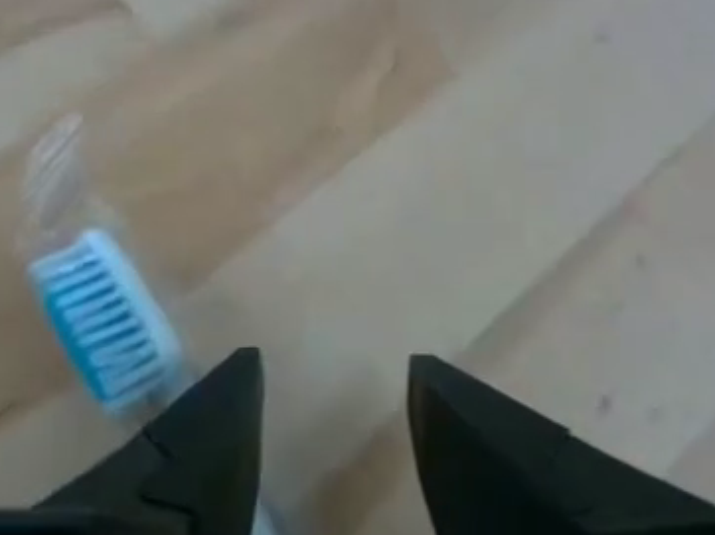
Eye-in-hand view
(1) Calculate the end-effector-frame translation, excluding approach, that aligns the gripper with the toothbrush at [99, 316]. Use metres. Digits only. Use signs: + is left and down.
Solution: (0.040, -0.011)
(2) How far is the toothbrush at [99, 316] from me, looking through this camera? Use metres. Digits only.
Solution: 0.107
